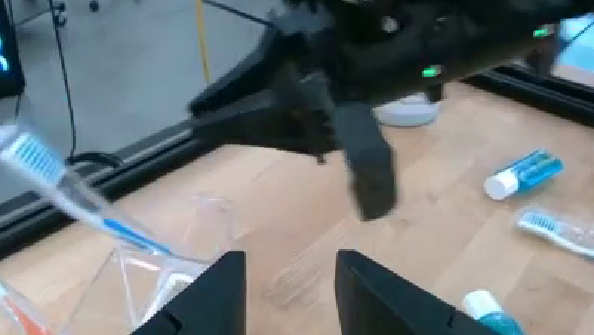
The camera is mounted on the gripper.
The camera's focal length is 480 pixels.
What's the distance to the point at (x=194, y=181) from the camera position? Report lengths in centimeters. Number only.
45.3
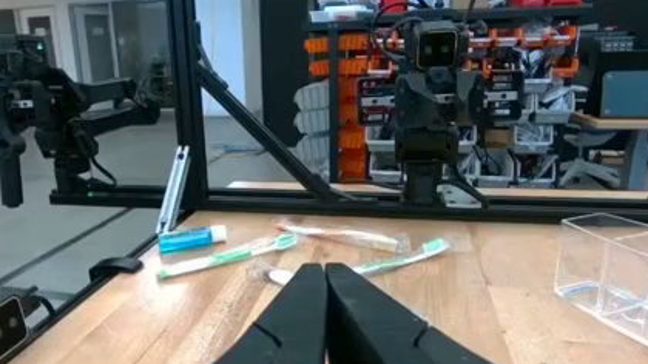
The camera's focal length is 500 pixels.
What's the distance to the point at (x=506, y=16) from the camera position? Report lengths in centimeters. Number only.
217.5
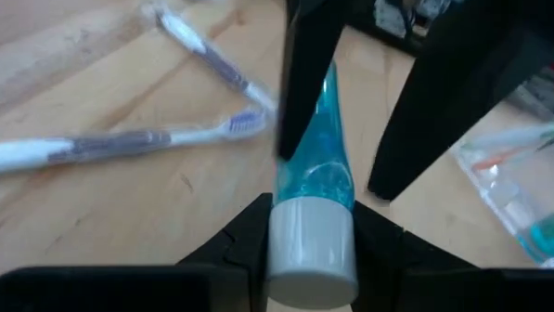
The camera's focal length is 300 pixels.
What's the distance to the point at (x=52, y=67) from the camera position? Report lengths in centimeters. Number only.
18.9
